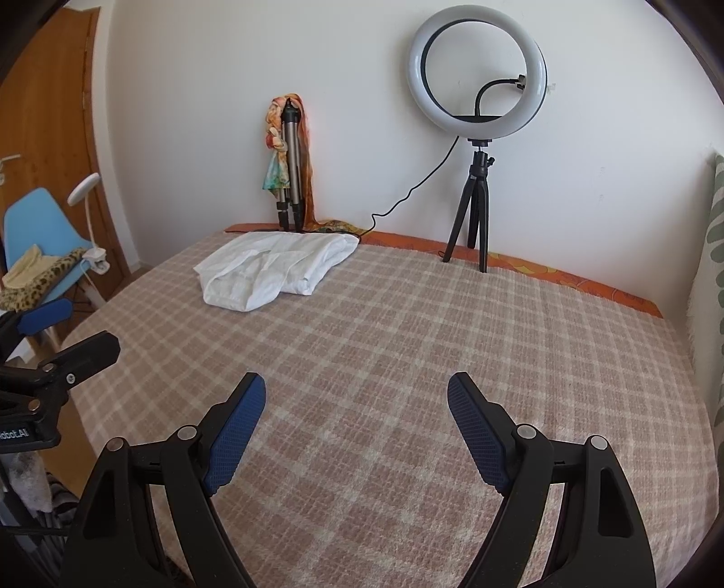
The surface at (569, 240) and the surface at (308, 135) sit about 0.59 m from each other.
The distance from the camera to the surface at (374, 106) is 0.46 m.
Of the surface at (360, 215) and the surface at (250, 215), the more distant from the viewpoint is the surface at (250, 215).
